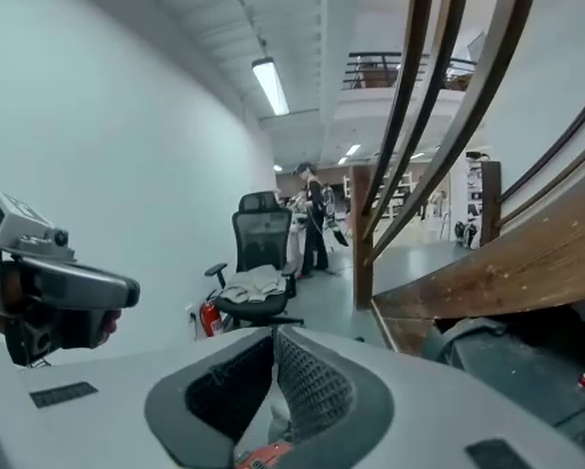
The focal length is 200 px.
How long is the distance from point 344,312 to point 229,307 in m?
1.192

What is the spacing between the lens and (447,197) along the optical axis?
4083mm

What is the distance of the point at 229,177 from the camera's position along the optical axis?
7.343 feet

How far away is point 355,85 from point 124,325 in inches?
203.71

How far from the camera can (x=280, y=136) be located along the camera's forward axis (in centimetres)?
442.8

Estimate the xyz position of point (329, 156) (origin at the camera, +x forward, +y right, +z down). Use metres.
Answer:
(5.047, 0.997, -2.031)

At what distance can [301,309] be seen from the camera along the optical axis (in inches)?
81.83

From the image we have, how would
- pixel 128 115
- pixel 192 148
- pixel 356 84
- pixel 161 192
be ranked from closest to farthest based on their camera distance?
1. pixel 128 115
2. pixel 161 192
3. pixel 192 148
4. pixel 356 84

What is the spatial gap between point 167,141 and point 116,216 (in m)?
0.684

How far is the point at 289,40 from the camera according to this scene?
5.256 feet

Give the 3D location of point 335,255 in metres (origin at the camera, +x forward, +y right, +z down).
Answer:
(3.948, 0.842, 0.408)

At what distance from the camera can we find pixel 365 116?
11.178ft

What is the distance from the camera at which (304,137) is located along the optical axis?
15.012 ft

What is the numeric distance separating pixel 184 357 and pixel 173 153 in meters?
1.574

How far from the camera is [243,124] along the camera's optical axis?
108.81 inches

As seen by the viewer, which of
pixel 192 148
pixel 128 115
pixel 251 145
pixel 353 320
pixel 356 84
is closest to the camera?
pixel 128 115

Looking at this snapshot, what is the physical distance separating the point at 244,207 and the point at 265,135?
10.052ft

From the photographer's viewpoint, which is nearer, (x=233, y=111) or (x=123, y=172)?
(x=123, y=172)

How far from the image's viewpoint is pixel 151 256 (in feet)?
3.319

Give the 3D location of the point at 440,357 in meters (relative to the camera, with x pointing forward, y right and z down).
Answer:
(0.482, 0.445, 0.366)

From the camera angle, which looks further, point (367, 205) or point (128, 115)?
point (367, 205)

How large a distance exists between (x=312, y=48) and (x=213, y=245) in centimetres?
241.3

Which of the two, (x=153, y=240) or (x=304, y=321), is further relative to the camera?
(x=304, y=321)
